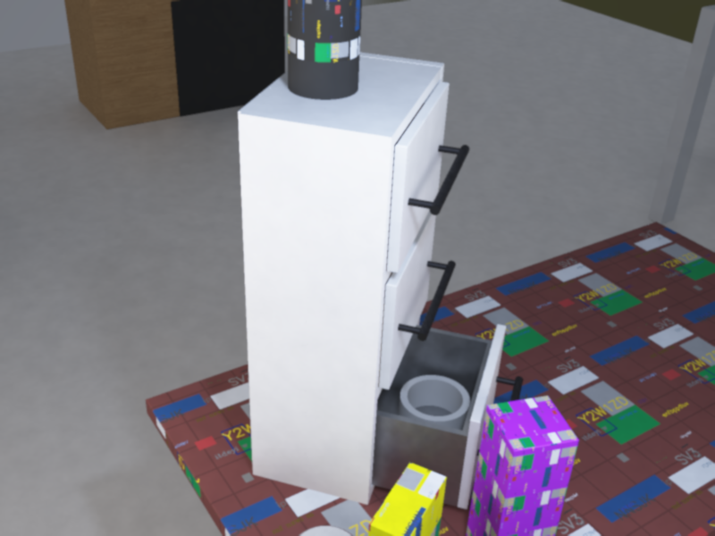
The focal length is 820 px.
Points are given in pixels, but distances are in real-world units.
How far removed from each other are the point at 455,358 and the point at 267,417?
0.942ft

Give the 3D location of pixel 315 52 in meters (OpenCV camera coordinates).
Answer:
(-0.042, -0.217, 0.824)

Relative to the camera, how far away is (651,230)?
1.68 metres

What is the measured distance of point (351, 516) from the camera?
3.334ft

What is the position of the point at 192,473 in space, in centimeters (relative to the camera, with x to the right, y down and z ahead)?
(-21.5, 26.8, 106.9)

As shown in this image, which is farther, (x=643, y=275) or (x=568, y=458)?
(x=643, y=275)

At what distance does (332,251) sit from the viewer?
85.6 centimetres

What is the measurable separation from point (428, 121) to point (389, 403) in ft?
1.51

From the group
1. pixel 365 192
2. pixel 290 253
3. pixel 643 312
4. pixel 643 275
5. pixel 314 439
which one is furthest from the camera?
pixel 643 275

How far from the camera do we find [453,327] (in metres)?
1.37

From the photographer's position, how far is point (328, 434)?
39.06 inches

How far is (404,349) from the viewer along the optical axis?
1.01m

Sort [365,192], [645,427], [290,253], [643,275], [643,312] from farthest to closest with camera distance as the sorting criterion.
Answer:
[643,275], [643,312], [645,427], [290,253], [365,192]

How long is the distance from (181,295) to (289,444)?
1785mm

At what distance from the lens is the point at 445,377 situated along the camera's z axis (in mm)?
1153

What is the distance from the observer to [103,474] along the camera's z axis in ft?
6.70

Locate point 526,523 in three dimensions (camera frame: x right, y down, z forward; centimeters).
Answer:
(18.1, 27.3, 87.4)

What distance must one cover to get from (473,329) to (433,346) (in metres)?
0.24

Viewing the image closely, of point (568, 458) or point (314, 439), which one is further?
point (314, 439)

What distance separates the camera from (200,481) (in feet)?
3.46

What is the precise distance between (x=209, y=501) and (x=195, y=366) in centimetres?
141.5

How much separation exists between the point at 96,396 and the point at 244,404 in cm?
125.1
